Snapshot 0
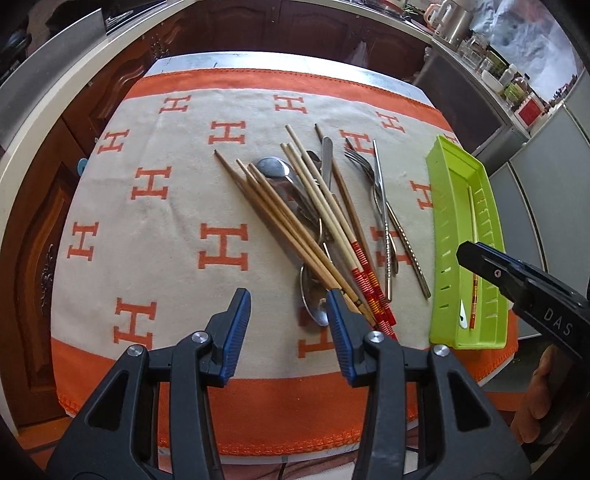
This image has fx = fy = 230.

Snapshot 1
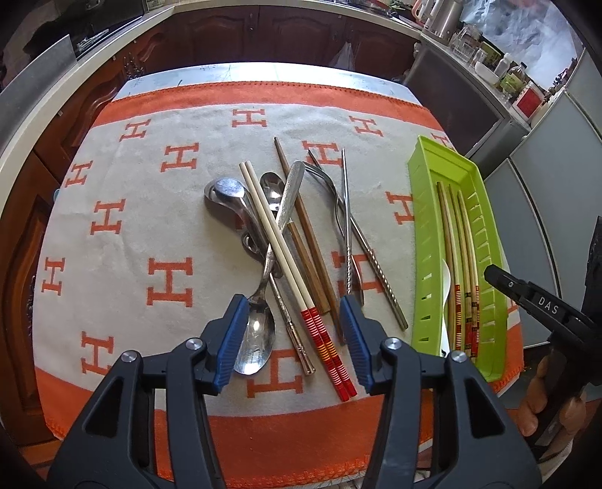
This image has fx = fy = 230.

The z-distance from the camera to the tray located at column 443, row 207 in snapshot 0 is 0.240 metres.
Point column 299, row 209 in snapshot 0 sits 0.228 metres from the camera.
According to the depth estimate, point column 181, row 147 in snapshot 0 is 0.240 metres from the camera.
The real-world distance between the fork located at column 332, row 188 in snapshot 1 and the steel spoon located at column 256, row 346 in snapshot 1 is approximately 0.175 metres.
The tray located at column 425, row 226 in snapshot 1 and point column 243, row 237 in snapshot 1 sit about 0.188 metres from each other.
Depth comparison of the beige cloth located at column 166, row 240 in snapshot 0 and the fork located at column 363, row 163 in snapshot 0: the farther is the fork.
